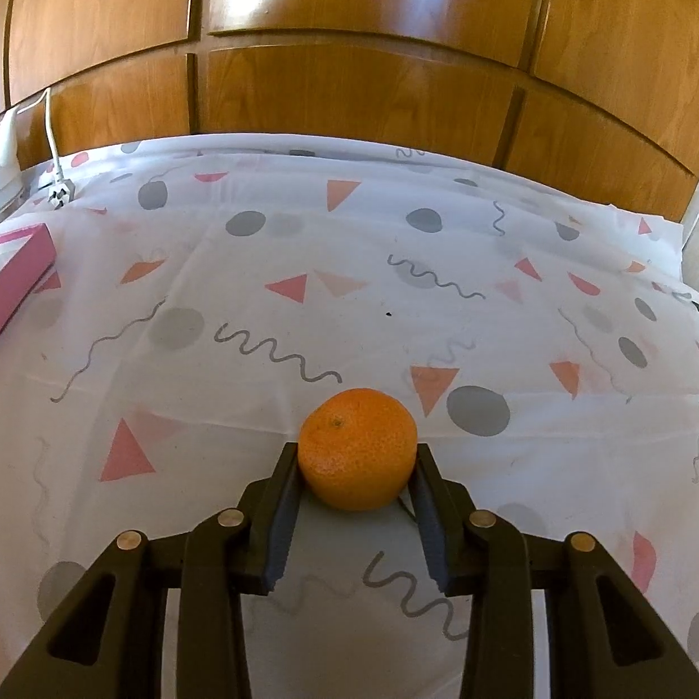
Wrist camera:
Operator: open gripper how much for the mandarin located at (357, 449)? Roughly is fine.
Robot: The mandarin located at (357, 449): about 37 millimeters.
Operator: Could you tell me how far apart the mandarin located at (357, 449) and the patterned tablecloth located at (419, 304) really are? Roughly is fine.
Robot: The distance is about 120 millimeters.
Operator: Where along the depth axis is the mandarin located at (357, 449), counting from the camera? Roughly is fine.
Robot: Looks like 97 millimeters.
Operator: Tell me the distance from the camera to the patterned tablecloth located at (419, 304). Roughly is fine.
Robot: It's 195 millimeters away.
